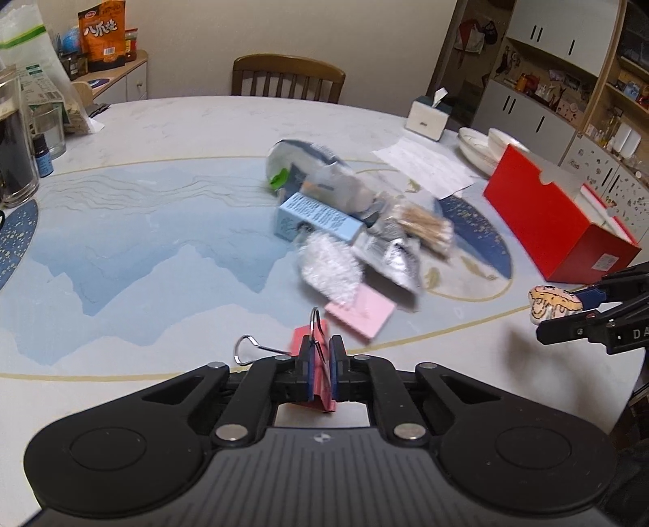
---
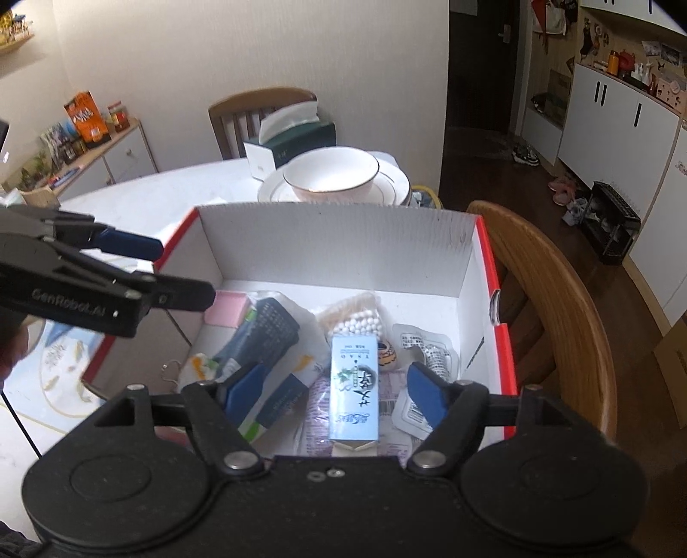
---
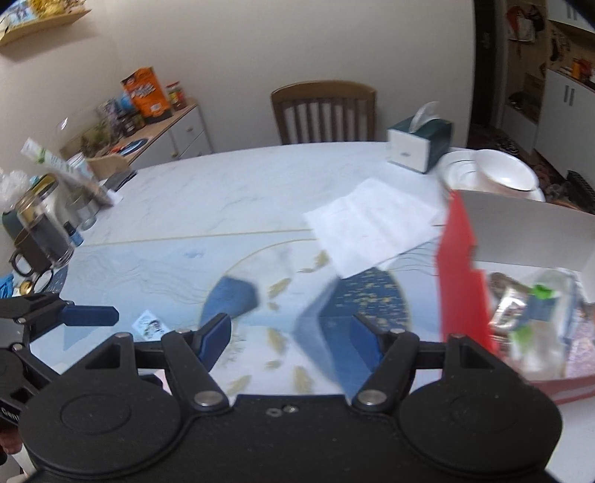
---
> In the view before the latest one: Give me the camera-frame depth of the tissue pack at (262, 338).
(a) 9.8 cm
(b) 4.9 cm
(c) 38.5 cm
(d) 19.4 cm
(d)
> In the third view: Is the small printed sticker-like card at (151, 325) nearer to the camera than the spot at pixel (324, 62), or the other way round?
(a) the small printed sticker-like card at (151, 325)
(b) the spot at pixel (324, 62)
(a)
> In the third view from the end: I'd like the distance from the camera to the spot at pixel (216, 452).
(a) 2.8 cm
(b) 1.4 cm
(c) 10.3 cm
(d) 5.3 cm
(d)
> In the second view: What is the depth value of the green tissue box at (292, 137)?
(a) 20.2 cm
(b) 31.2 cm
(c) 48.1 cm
(c)
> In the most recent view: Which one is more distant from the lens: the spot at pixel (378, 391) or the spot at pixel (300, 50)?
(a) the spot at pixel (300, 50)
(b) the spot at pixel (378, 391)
(a)
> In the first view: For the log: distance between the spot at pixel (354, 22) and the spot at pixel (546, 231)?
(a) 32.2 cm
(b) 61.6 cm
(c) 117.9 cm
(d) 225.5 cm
(c)
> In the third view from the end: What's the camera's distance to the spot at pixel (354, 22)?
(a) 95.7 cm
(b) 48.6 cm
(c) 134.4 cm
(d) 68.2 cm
(a)
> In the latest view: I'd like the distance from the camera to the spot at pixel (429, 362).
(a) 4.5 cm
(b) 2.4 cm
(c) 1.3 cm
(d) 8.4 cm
(d)
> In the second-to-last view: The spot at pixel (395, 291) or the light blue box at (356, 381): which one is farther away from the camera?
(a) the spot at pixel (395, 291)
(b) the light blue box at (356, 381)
(a)
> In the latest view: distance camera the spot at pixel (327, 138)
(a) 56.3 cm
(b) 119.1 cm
(b)
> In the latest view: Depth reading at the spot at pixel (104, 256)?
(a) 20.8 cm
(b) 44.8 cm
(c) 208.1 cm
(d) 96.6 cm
(b)
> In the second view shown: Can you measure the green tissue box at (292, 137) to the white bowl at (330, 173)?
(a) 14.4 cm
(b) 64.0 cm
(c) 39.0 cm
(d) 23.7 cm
(a)
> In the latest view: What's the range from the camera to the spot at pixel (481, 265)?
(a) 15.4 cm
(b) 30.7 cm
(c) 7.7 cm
(b)
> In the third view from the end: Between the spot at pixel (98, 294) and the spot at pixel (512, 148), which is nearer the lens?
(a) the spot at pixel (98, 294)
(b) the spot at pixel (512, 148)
(a)
